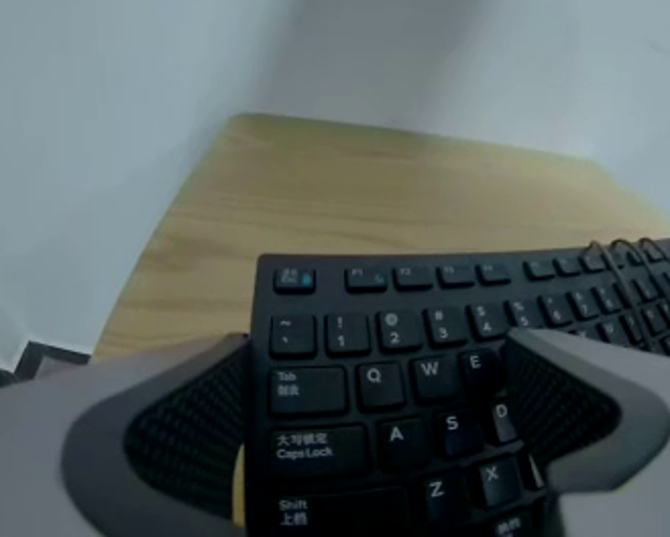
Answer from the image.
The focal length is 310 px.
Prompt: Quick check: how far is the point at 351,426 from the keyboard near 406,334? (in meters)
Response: 0.036 m.

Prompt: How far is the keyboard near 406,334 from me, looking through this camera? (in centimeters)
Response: 11.1 cm.

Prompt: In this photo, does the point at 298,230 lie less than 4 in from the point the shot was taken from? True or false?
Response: False.

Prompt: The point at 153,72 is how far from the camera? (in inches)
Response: 11.2 in.

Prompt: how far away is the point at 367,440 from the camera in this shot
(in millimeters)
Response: 99 mm.

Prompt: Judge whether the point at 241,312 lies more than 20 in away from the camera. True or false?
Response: False.

